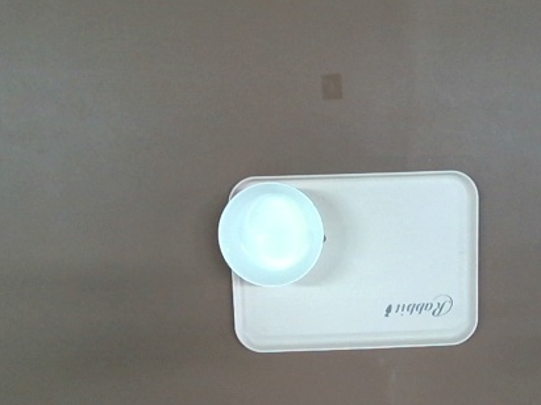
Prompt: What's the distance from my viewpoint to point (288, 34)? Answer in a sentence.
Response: Measured from the camera, point (288, 34) is 0.623 meters away.

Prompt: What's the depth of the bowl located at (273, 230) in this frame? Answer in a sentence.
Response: Measured from the camera, the bowl located at (273, 230) is 0.615 meters away.

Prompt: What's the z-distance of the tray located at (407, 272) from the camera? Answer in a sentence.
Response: The camera is separated from the tray located at (407, 272) by 0.622 meters.

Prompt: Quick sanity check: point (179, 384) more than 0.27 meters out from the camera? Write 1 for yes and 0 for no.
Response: 1

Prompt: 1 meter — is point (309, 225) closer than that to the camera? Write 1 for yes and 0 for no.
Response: 1

